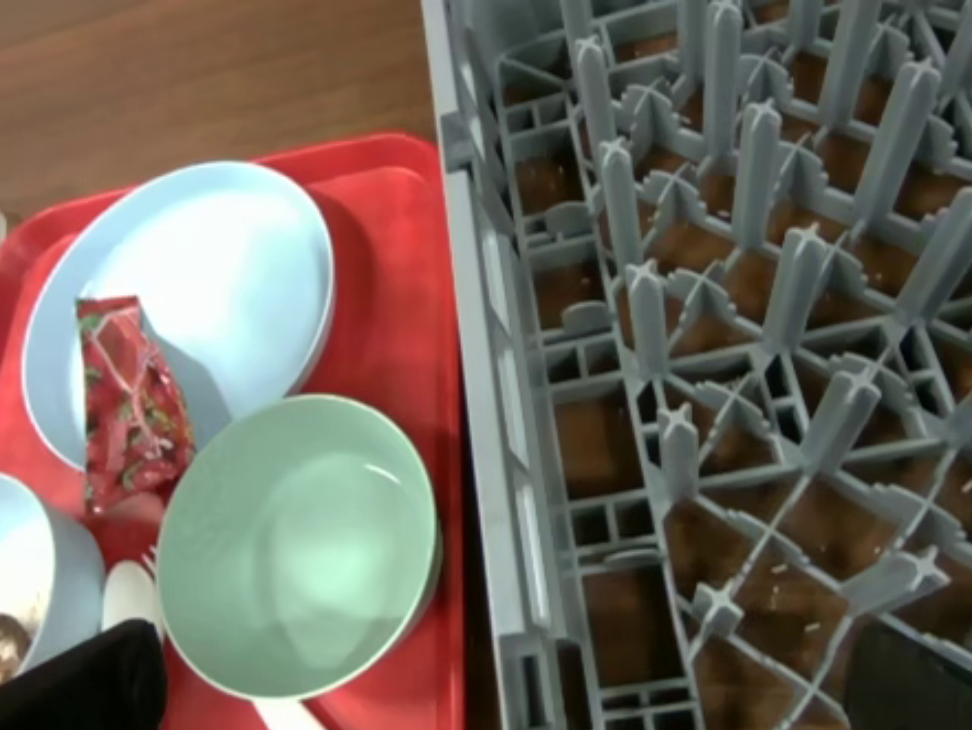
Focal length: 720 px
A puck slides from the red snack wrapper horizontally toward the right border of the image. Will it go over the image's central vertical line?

yes

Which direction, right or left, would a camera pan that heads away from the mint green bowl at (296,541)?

right

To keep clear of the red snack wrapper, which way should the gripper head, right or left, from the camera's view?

right

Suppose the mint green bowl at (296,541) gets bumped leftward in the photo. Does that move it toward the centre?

no

